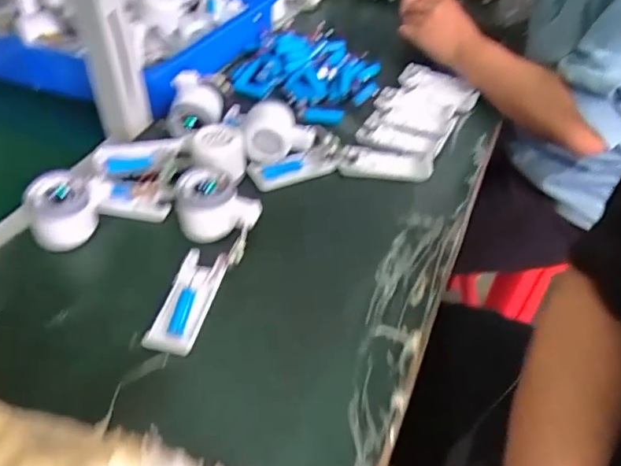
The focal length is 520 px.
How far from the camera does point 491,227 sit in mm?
967

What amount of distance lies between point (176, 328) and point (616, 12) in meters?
0.595

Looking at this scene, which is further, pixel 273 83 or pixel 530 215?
pixel 530 215

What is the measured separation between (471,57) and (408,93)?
0.321 feet

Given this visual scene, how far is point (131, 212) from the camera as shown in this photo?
55.4 cm

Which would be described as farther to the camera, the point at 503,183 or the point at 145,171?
the point at 503,183

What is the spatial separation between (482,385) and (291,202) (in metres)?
0.310

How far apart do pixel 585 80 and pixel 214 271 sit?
0.482 meters

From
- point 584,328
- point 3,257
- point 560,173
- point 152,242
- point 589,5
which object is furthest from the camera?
point 560,173

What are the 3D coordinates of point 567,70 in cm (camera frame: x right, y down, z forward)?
(30.7, -19.4, 63.8)

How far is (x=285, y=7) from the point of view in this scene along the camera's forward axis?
3.099 feet

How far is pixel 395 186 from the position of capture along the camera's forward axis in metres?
0.618

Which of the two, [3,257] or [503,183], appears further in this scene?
[503,183]

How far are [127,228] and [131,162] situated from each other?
82 mm

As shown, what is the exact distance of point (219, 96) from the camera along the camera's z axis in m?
0.638

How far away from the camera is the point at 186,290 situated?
46.0cm

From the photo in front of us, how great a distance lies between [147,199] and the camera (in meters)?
0.556

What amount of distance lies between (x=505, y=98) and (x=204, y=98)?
1.373 ft

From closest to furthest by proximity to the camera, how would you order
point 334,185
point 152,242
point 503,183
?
point 152,242, point 334,185, point 503,183

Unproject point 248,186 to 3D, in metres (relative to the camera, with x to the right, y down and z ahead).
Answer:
(-0.072, -0.053, 0.596)

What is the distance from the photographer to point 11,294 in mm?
485

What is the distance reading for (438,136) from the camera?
26.49 inches

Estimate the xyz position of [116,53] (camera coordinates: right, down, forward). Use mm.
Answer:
(-220, -203, 585)
